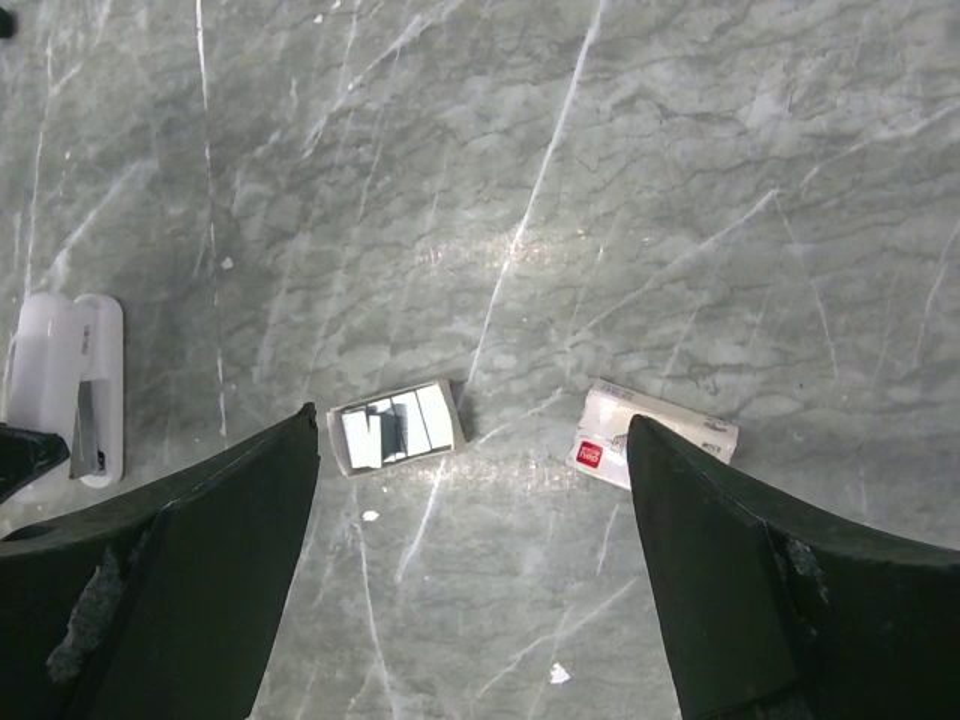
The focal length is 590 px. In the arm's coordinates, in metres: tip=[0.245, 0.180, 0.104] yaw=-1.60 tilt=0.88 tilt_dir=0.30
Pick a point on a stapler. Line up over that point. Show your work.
Stapler: pixel (65, 386)
Where the gripper would land: (568, 389)
Offset right in the image ≈ -0.247 m
Offset up in the image ≈ -0.004 m
Image right, in the arm's axes = (cos(yaw), sin(yaw)) = (cos(-1.60), sin(-1.60)) = (-0.029, -1.000)
Image up, in the arm's axes = (-sin(yaw), cos(yaw)) = (1.000, -0.029)
Move = offset right × image right + offset up × image up = -0.247 × (-0.029, -1.000) + (-0.004) × (1.000, -0.029) = (0.003, 0.247) m
Target = tip + move = (0.245, 0.180) + (0.003, 0.247) = (0.248, 0.427) m
Length of the move = √(0.003² + 0.247²) = 0.247 m
Lined up already (within 0.02 m)? 0.247 ≥ 0.02, so no
